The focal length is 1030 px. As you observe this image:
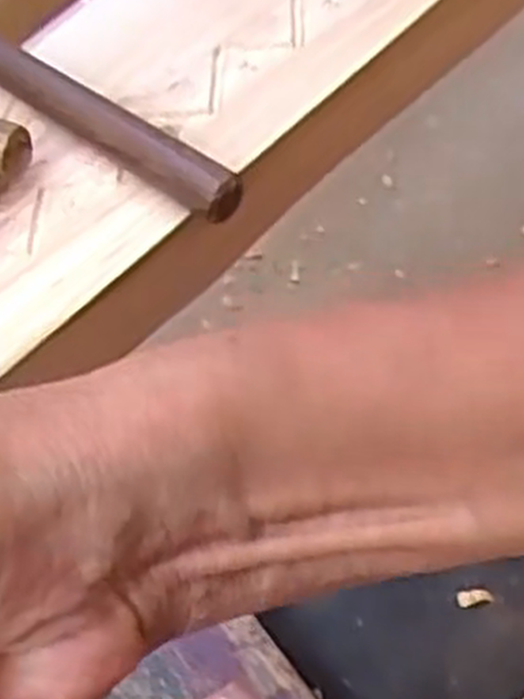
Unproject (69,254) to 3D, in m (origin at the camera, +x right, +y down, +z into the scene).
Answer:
(-0.064, -0.031, 0.338)

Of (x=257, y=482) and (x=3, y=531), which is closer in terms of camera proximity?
(x=3, y=531)

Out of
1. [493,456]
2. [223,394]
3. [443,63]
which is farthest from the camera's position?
[443,63]

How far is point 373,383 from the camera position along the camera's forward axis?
0.667 feet

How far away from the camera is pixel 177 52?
0.390 m

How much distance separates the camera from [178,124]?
37.0cm

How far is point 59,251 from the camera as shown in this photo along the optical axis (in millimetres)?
339

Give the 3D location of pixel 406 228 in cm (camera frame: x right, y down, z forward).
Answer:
(15.8, -13.2, 114.4)

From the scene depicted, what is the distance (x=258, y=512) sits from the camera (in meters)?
0.199

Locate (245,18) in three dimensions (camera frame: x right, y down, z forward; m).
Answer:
(-0.007, -0.128, 0.400)

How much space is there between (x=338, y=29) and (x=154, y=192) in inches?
4.18

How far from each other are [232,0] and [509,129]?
0.873m

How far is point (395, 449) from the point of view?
206mm

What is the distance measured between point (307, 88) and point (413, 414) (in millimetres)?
204

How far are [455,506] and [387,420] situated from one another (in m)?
0.026

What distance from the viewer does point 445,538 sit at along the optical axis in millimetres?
215

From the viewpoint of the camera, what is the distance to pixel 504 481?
0.214 m

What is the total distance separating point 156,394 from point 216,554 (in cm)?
3.5

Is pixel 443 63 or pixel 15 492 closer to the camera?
pixel 15 492

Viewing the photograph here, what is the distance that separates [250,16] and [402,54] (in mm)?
61

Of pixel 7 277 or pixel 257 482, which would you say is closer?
pixel 257 482

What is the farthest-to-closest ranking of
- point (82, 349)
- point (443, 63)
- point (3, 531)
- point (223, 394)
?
point (443, 63) → point (82, 349) → point (223, 394) → point (3, 531)

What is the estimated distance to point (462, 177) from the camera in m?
1.208
